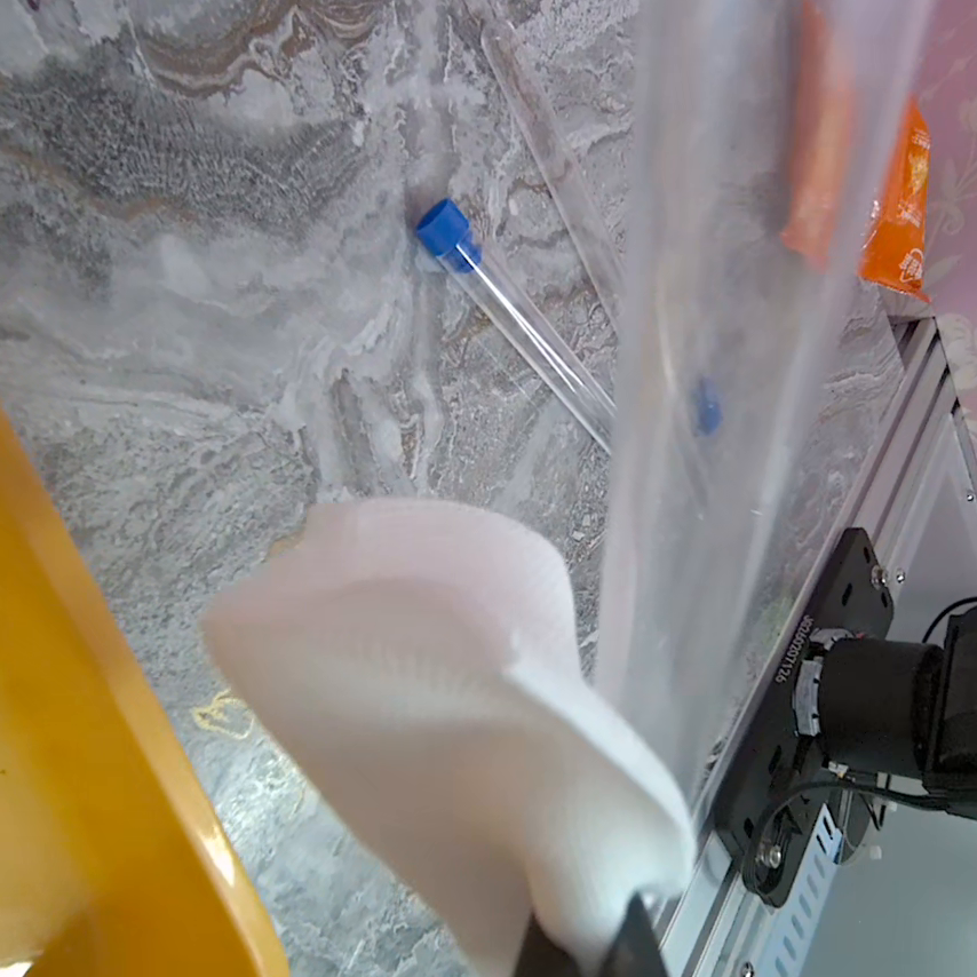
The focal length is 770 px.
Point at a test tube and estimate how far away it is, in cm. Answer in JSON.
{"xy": [443, 229], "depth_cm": 24.7}
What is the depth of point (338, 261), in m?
0.233
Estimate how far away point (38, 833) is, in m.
0.170
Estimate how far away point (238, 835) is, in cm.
20.4
